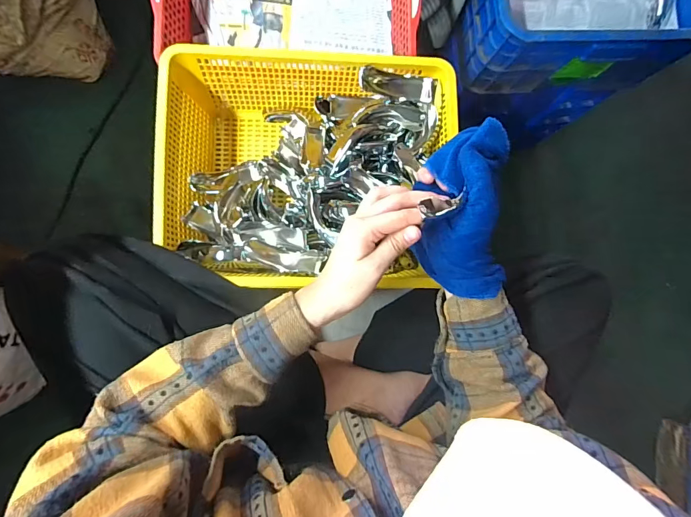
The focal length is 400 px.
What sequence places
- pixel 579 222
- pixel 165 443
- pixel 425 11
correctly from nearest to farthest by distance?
pixel 165 443 → pixel 425 11 → pixel 579 222

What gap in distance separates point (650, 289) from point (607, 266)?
0.448 ft

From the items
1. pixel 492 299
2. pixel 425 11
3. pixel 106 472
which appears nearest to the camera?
pixel 106 472

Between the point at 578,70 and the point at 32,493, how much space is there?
3.301 ft

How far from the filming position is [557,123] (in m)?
1.046

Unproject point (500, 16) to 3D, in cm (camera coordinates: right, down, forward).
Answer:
(24.8, -38.8, 63.2)

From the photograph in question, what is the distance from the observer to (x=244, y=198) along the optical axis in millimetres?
565

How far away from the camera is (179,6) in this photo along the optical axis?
1.961ft

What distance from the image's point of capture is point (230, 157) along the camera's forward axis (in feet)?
2.038

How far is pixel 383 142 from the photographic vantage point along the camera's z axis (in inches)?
22.92

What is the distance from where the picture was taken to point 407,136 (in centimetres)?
59.2

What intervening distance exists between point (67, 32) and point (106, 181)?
377 millimetres

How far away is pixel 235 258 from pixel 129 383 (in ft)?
0.686

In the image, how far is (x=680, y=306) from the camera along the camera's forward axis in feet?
4.020

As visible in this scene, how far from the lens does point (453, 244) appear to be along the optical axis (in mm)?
407

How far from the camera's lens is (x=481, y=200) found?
0.391 m

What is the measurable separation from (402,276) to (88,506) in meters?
0.402

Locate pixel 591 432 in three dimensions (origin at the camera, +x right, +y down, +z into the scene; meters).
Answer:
(0.891, 0.630, 1.429)

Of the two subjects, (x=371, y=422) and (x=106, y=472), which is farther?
(x=371, y=422)

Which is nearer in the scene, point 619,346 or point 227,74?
point 227,74

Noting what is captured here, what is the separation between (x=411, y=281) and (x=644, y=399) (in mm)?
1341

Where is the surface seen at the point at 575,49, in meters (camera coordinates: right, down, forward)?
(0.381, -0.346, 0.654)

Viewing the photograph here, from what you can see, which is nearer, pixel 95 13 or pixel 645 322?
pixel 95 13
